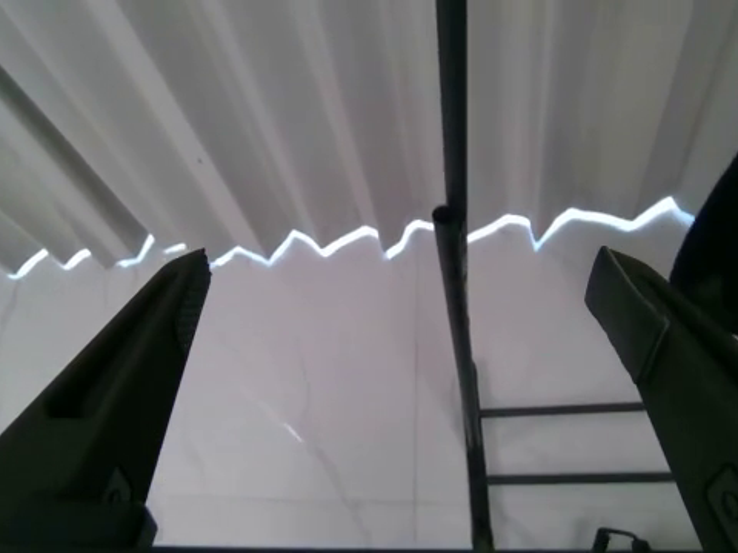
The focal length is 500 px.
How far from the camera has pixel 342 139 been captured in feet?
3.74

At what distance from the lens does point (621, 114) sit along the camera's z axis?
1053 millimetres

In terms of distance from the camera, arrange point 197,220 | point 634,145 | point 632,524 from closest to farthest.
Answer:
point 632,524 < point 634,145 < point 197,220

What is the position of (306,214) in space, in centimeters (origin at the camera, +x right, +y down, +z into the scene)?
(-16.3, -16.5, 132.7)

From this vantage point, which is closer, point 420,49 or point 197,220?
point 420,49

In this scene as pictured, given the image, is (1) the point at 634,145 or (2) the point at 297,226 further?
(2) the point at 297,226

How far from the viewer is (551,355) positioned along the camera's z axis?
114.1 centimetres

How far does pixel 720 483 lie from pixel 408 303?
1131 millimetres

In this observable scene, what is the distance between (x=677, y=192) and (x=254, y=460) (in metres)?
1.22

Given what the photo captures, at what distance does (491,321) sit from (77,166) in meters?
1.13

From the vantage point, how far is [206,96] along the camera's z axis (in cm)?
103.2

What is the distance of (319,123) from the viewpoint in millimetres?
1105

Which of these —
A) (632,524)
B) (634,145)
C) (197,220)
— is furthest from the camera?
(197,220)

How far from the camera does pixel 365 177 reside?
1207 millimetres

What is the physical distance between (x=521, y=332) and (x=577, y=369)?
0.477 feet

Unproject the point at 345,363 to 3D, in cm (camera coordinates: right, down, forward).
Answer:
(-5.5, 21.4, 121.5)

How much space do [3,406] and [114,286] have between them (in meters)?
0.43

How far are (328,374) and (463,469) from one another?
38.0cm

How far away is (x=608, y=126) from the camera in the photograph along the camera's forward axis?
3.543 ft

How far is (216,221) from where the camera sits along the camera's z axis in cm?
136.3

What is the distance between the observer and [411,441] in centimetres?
109.0

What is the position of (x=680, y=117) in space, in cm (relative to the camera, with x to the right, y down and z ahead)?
(66.3, -33.8, 105.4)

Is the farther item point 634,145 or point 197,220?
point 197,220
